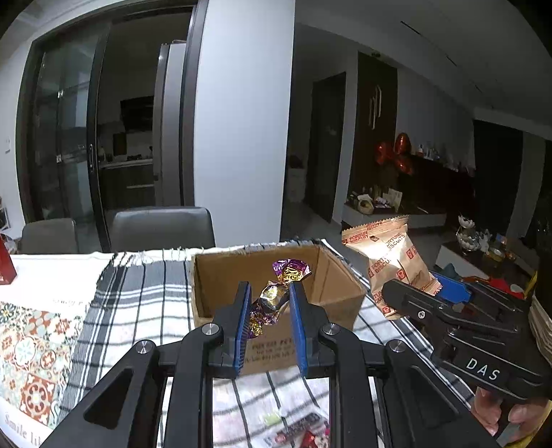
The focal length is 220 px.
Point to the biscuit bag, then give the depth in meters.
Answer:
[391, 253], 0.140 meters

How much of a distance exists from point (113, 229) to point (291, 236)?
1518 millimetres

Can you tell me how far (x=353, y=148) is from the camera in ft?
7.74

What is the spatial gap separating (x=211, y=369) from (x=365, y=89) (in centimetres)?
281.5

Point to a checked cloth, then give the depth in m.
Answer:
(140,293), 0.430 m

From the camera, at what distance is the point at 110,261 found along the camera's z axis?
1.723ft

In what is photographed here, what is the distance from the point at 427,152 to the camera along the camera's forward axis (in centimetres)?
257.1

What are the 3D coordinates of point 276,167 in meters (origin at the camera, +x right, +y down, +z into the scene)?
(0.006, -0.373, 1.421)

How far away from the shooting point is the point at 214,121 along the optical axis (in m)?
1.19

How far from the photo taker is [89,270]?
46.5 cm

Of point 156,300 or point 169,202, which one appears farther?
point 169,202

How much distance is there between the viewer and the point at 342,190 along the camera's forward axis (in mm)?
2678

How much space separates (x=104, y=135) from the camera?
2.59 metres

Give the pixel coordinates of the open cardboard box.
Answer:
(344, 293)

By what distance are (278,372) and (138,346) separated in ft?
1.02

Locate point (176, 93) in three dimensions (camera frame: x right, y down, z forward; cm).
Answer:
(-63.7, -85.5, 114.8)

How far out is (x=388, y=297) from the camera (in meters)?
0.13

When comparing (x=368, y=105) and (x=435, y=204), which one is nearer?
(x=368, y=105)

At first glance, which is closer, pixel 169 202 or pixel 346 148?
pixel 169 202

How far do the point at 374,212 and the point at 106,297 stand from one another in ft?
7.95
